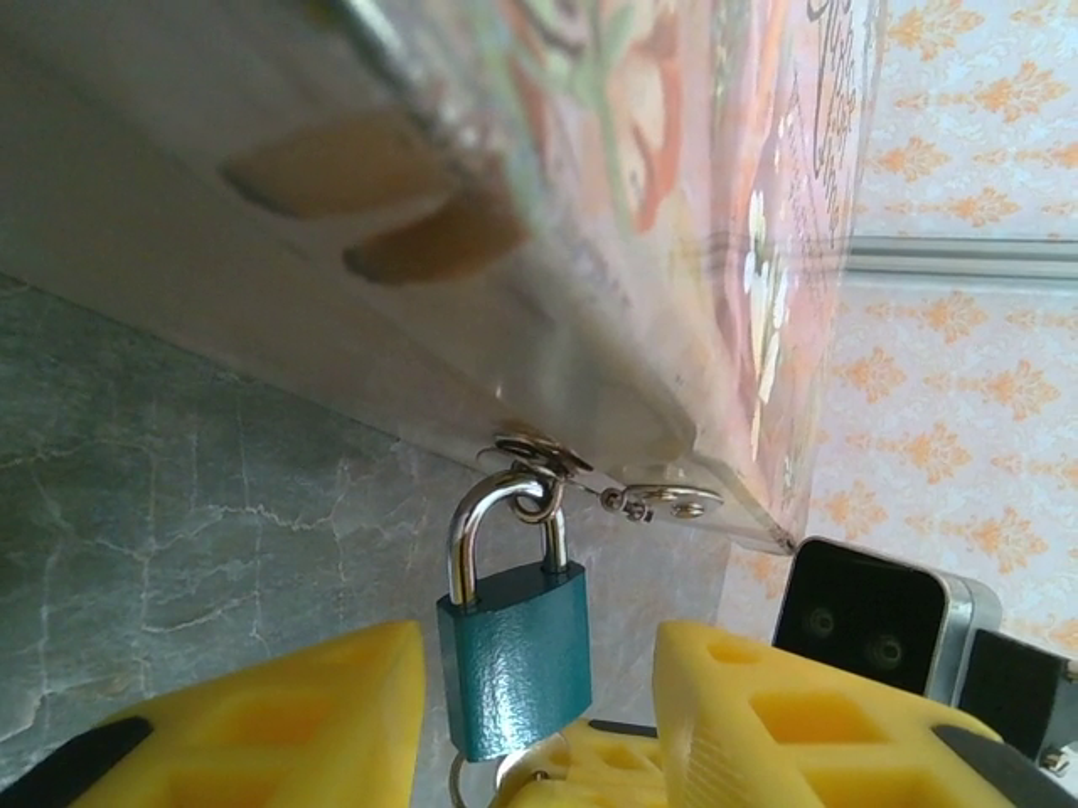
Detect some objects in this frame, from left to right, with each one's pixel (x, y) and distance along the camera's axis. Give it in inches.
- teal padlock: [516, 662], 3.8 in
- black camera: [930, 633], 5.8 in

